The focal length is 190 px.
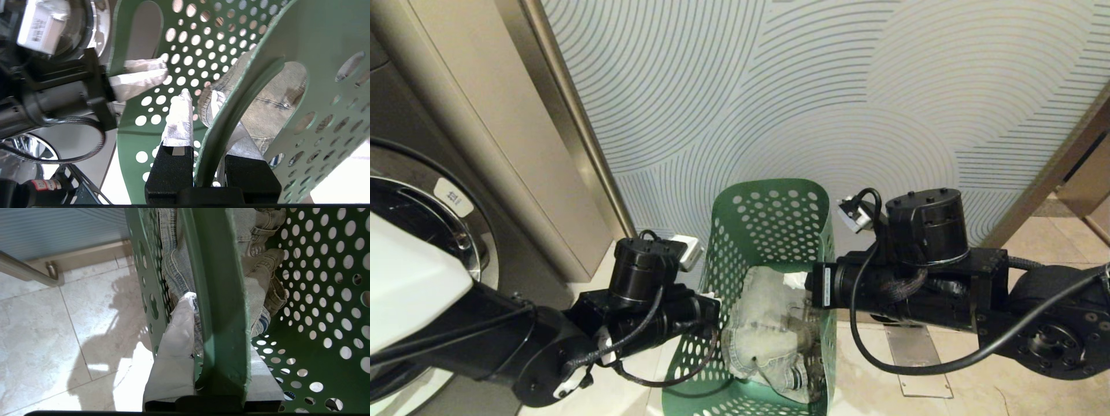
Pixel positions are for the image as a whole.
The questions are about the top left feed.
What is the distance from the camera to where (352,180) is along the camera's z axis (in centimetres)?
53.3

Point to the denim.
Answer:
[274, 97]
